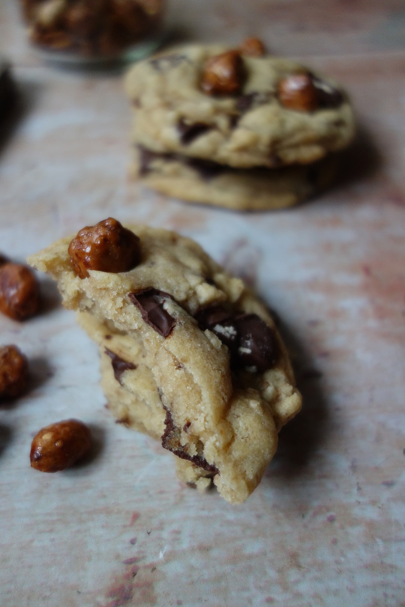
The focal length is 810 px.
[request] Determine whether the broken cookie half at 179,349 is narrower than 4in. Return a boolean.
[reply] true
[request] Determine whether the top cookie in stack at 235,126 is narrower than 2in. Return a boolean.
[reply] false
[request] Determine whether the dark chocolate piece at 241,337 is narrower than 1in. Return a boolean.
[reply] true
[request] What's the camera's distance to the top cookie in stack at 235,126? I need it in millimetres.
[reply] Around 247mm.
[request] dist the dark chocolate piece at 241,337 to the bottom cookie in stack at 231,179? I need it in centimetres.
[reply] Looks like 8.2cm.
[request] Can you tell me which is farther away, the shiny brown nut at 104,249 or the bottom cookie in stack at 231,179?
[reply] The bottom cookie in stack, it's more distant.
